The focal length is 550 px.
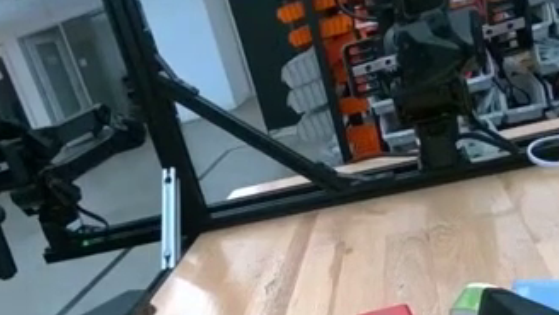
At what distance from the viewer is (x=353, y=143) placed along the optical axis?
2.754 metres

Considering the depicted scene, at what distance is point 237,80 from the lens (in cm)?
534.4

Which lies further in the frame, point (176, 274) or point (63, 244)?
point (63, 244)

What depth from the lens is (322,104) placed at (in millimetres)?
2858

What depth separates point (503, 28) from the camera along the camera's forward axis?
0.555 meters

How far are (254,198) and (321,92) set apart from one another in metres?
2.074

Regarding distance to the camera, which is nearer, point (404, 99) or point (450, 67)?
point (450, 67)

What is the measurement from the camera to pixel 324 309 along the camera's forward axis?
0.499 m

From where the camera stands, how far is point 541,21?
2071mm

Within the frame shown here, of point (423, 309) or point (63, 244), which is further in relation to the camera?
point (63, 244)

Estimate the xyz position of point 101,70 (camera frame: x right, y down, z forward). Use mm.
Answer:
(-1749, -842, 5440)

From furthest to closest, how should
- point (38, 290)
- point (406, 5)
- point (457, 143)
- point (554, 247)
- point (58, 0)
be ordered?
point (58, 0) > point (38, 290) > point (457, 143) > point (406, 5) > point (554, 247)

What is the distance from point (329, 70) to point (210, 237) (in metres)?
2.038

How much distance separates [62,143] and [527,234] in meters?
0.698

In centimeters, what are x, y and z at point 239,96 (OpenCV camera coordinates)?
(-39.0, -57.6, 536.1)

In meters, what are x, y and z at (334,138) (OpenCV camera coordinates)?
(0.277, -0.089, 2.830)

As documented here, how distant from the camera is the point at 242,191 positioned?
3.077 feet

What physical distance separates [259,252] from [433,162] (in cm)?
25.4

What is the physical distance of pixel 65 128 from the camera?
2.972 feet

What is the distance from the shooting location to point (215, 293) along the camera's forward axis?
1.947ft

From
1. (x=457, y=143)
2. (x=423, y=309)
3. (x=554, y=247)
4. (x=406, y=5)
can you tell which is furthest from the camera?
(x=457, y=143)

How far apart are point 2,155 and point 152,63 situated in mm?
232

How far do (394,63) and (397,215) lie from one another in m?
0.189
